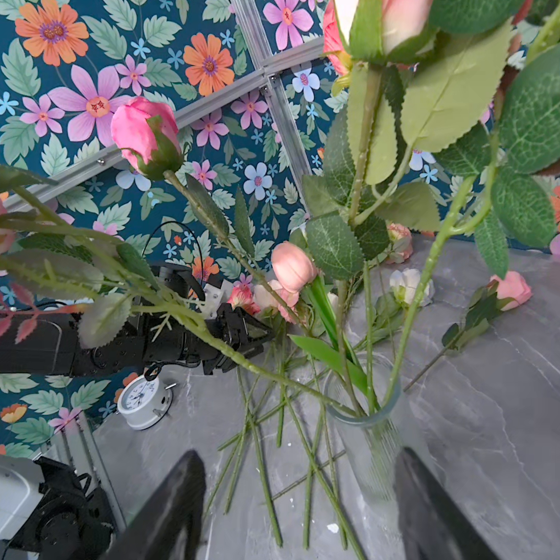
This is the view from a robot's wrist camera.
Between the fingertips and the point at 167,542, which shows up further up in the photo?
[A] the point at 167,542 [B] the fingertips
B
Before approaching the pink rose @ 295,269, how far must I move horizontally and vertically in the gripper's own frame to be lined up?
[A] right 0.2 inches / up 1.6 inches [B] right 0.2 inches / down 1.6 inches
B
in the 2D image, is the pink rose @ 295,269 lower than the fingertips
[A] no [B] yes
A
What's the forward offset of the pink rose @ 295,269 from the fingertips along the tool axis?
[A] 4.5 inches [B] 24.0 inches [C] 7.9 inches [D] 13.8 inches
C
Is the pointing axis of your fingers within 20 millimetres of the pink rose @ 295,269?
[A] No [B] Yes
A
